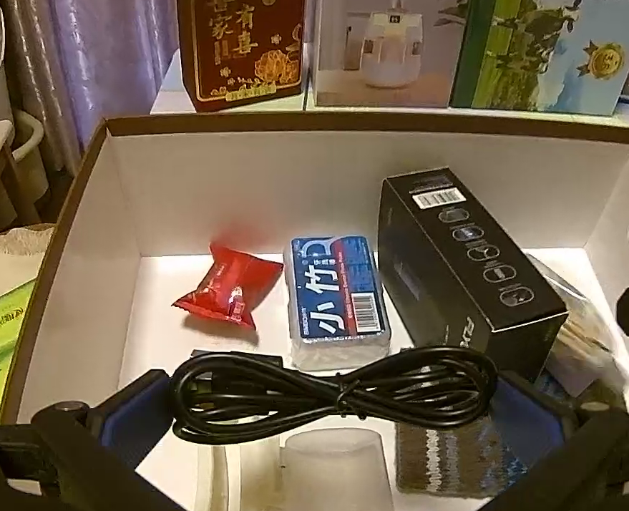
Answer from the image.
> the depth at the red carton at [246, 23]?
Its depth is about 43.7 cm.
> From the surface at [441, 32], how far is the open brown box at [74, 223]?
36.4 cm or so.
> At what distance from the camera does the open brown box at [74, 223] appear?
That's 24.3 cm.
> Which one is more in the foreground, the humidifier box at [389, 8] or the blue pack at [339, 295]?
the blue pack
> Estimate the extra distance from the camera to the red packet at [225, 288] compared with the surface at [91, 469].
Depth difference is 24.6 cm.
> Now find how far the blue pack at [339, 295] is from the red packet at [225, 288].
Best guess: 6.9 cm.
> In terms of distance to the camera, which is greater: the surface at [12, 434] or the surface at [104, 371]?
I'd go with the surface at [104, 371].
